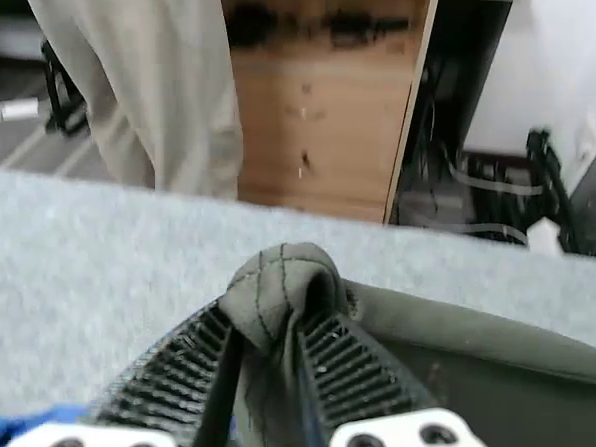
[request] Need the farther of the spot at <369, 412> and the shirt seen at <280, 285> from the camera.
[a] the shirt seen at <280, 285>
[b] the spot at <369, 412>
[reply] a
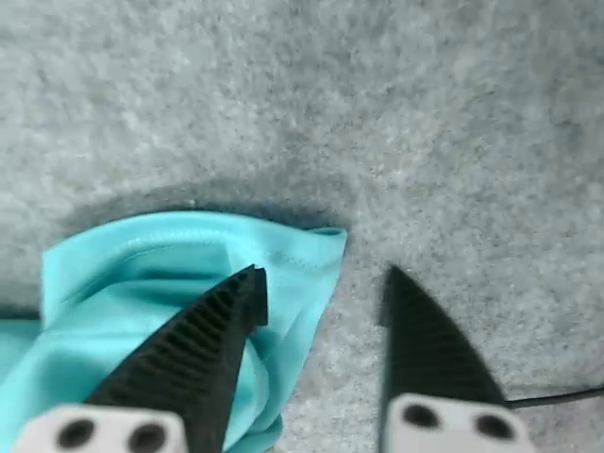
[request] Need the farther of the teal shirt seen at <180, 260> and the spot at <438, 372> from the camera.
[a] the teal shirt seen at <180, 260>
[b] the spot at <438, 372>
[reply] a
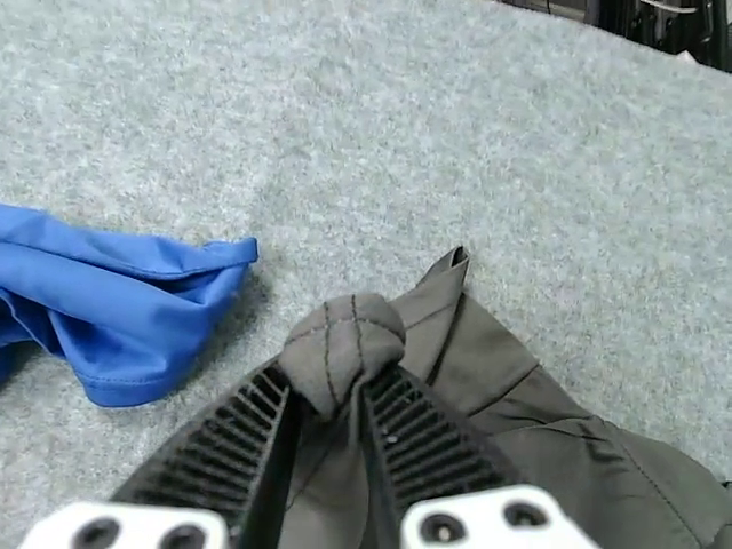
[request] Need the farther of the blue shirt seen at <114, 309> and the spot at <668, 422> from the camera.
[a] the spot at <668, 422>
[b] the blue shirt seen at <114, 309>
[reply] a
